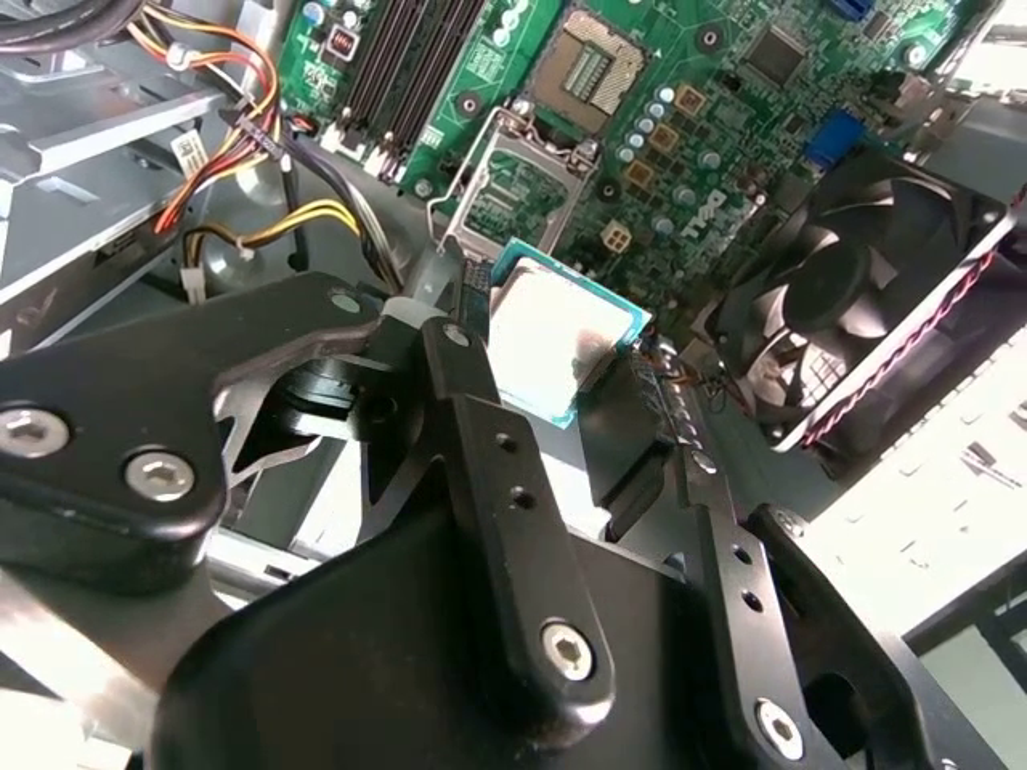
**Question:** Measured side to side, is the square grey-centred socket larger than 2 cm?
**Answer:** yes

**Question:** Of the cpu and the black fan, which lies nearer to the camera?
**Answer:** the cpu

**Question:** The cpu at x=554, y=344 to the square grey-centred socket at x=588, y=69, how far?
**Answer:** ~17.6 cm

**Question:** Please tell me the depth of the square grey-centred socket as seen from the camera.
**Answer:** ~27.1 cm

